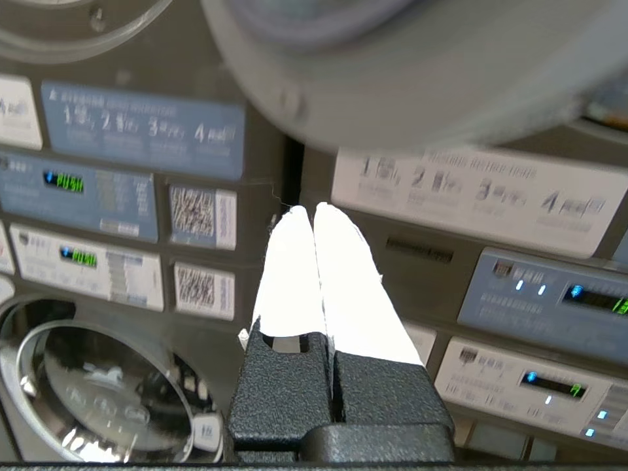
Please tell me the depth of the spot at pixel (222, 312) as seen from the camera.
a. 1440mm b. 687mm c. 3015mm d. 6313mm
b.
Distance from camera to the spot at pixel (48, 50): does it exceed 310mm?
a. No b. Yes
b.
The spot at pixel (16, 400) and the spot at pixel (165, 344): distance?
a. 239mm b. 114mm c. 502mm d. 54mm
c.
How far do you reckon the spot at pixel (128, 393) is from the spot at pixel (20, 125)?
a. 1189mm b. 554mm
b.
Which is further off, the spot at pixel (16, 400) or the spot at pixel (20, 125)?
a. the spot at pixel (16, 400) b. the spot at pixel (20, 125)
a.
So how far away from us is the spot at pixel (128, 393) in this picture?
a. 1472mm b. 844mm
b.
